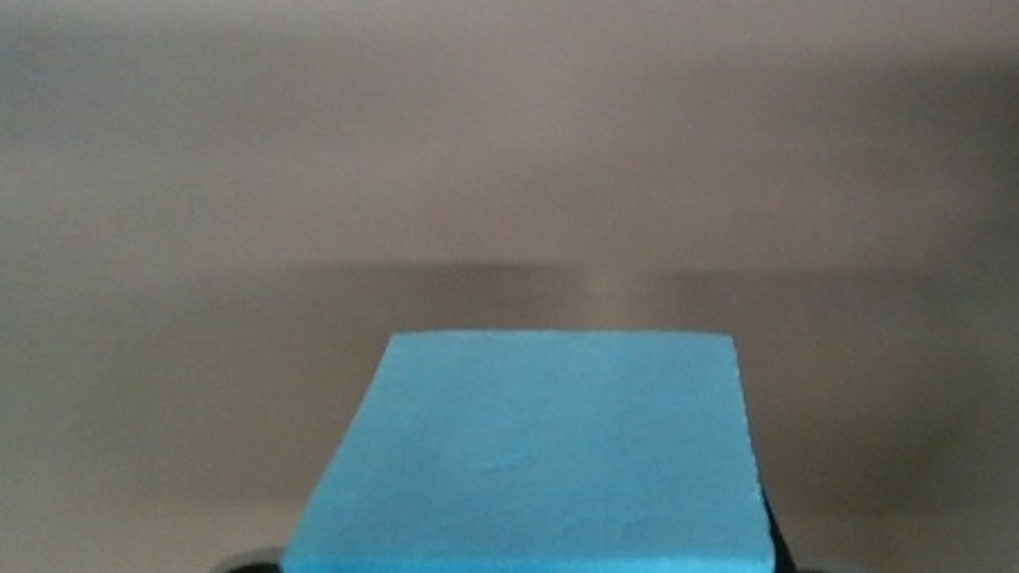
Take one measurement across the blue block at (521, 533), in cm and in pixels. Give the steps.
Real size ≈ 5.9 cm
Endpoints: (296, 533), (767, 533)
Apparent size = 767 - 296 = 471 px
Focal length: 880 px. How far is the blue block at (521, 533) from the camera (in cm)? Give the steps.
Distance = focal length × real size / apparent size = 880 × 5.9 / 471 = 11.0 cm
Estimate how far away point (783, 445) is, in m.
0.247
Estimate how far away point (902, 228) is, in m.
0.226
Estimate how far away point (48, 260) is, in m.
0.221
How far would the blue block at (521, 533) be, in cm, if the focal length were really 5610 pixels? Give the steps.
Distance = focal length × real size / apparent size = 5610 × 5.9 / 471 = 70.3 cm
